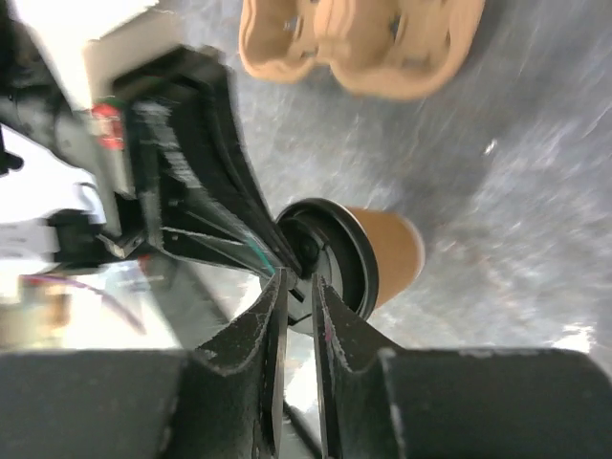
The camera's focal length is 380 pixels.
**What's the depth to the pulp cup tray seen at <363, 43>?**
Roughly 10.8 inches from the viewpoint.

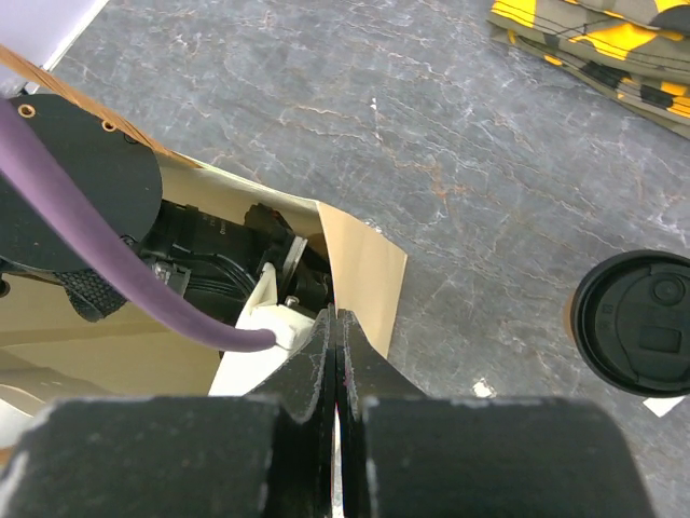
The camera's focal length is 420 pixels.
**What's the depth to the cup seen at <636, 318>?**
Roughly 9.7 inches from the viewpoint.

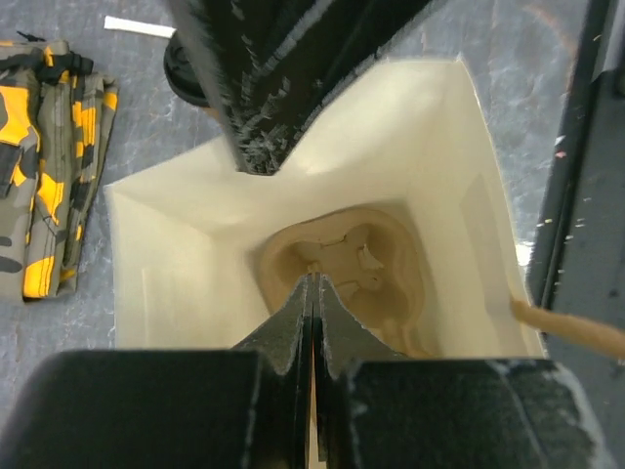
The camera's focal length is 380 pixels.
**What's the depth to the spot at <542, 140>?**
Roughly 14.4 inches from the viewpoint.

